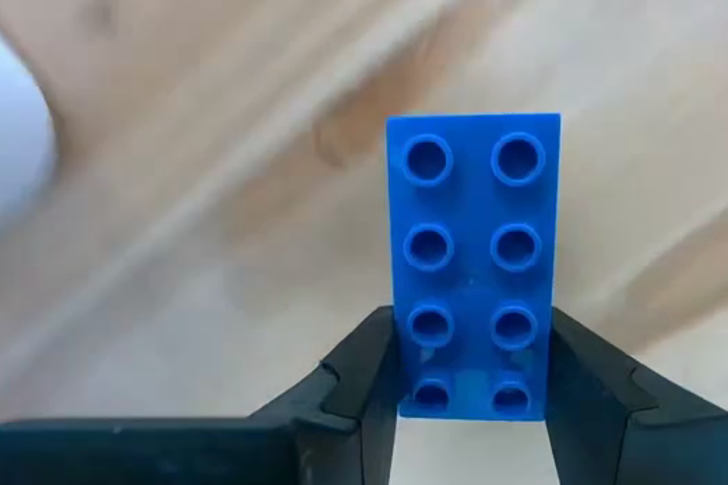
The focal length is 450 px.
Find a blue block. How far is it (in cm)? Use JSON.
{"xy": [474, 164], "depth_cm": 8.1}
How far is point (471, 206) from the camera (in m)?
0.083
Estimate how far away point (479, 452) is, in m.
0.145
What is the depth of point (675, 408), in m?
0.062
